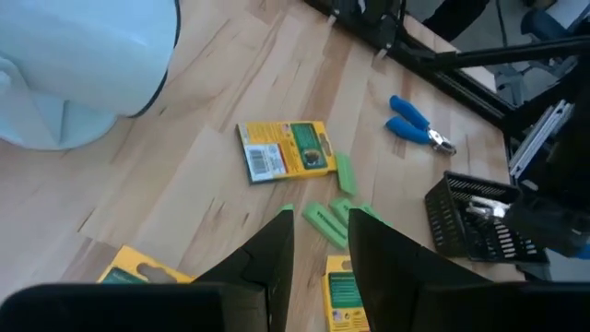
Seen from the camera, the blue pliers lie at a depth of 454 mm.
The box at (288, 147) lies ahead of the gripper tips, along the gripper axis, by 240 mm.
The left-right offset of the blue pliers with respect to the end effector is 169 mm to the right.
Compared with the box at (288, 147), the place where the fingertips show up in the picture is lower.
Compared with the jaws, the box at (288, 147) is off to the left.
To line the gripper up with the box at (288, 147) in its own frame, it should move 21 mm to the left and 40 mm down.
